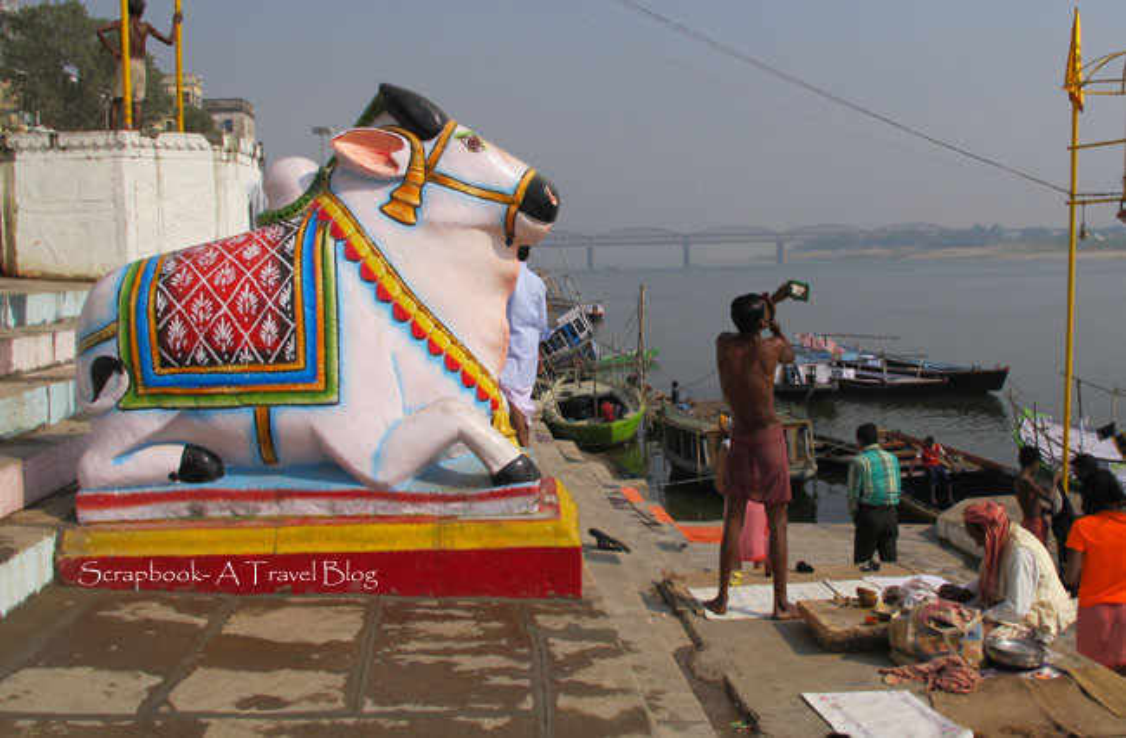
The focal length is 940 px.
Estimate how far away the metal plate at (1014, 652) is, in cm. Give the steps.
Endpoints: (984, 654), (1045, 654)
Real size ≈ 26.6 cm
Apparent size = 1045 - 984 = 61 px
Depth = focal length · real size / apparent size = 940 · 26.6 / 61 = 409.9 cm
